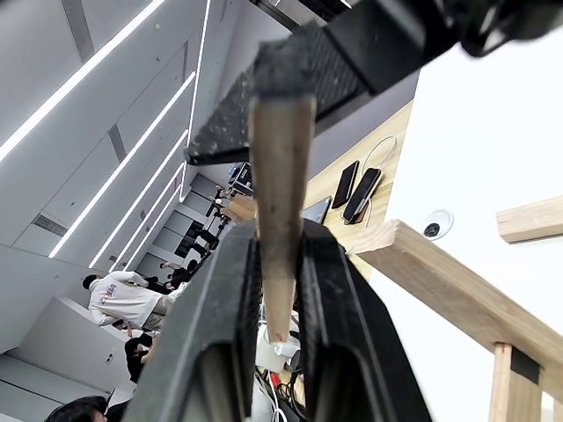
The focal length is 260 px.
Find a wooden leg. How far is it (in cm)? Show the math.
Location: (516, 380)
Edge pixels: (493, 382), (540, 384)
Size in the image = √((540 - 493)² + (384 - 382)²) = 47 px
Physical size ≈ 2.9 cm
Depth = focal length × physical size / size in the image = 260 × 2.9 / 47 = 16.0 cm
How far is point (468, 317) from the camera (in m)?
0.165
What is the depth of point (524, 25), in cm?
7.7
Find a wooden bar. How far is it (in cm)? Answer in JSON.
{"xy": [425, 270], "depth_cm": 15.1}
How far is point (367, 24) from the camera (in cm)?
9.2
